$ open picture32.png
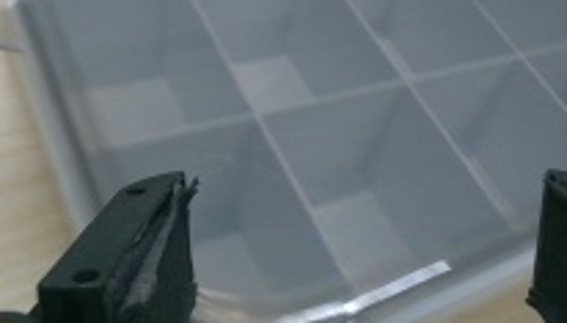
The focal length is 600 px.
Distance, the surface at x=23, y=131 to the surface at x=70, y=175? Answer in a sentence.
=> The Euclidean distance from the surface at x=23, y=131 to the surface at x=70, y=175 measures 11.4 cm.
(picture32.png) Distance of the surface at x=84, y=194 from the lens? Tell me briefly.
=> The scene depth at the surface at x=84, y=194 is 12.8 cm.
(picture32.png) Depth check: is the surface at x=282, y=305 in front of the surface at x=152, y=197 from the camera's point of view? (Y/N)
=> N.
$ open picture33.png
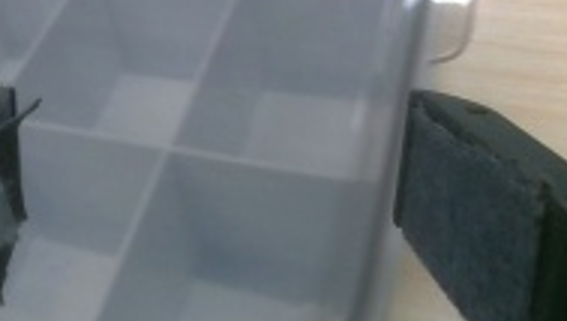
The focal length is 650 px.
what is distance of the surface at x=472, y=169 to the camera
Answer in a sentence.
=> From the lens, the surface at x=472, y=169 is about 8.9 cm away.
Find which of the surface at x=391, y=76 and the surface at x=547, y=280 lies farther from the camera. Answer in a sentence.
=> Of the surface at x=391, y=76 and the surface at x=547, y=280, the more remote from the camera is the surface at x=391, y=76.
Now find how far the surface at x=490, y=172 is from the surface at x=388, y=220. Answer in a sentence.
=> The direct distance between the surface at x=388, y=220 and the surface at x=490, y=172 works out to 4.0 cm.
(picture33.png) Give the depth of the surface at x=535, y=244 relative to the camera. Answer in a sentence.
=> Seen from the camera, the surface at x=535, y=244 lies at a depth of 7.8 cm.
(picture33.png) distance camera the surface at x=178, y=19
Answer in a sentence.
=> Seen from the camera, the surface at x=178, y=19 lies at a depth of 19.4 cm.
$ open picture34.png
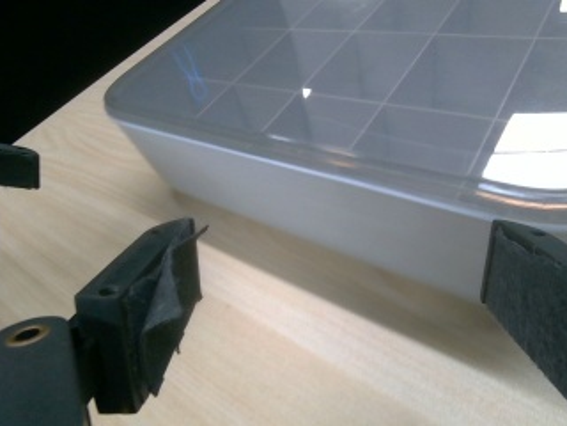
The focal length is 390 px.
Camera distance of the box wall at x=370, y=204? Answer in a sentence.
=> The z-distance from the camera to the box wall at x=370, y=204 is 17.4 cm.
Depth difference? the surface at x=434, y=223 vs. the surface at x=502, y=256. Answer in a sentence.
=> How much farther the surface at x=434, y=223 is than the surface at x=502, y=256 from the camera: 6.9 cm.
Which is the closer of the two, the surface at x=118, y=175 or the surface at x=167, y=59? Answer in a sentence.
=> Looking at the surface at x=118, y=175 and the surface at x=167, y=59, the camera sits closer to the surface at x=167, y=59.
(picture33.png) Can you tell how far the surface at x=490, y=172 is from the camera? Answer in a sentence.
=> The range from the camera to the surface at x=490, y=172 is 8.5 cm.
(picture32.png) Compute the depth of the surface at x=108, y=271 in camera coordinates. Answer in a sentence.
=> Along the camera's viewing axis, the surface at x=108, y=271 is 7.0 cm out.
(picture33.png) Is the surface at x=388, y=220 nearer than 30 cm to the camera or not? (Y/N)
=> Y.
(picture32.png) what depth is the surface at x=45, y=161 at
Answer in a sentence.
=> Measured from the camera, the surface at x=45, y=161 is 23.0 cm away.
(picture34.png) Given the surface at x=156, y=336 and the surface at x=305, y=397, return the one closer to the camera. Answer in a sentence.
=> Of the surface at x=156, y=336 and the surface at x=305, y=397, nearest the camera position is the surface at x=156, y=336.
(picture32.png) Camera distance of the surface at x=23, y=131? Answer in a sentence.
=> The distance between the camera and the surface at x=23, y=131 comes out to 23.5 cm.
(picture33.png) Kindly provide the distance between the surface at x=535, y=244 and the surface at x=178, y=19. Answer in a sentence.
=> The surface at x=178, y=19 lies at a distance from the surface at x=535, y=244 of about 13.9 cm.
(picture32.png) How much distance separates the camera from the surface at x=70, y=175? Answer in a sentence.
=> The z-distance from the camera to the surface at x=70, y=175 is 13.5 cm.
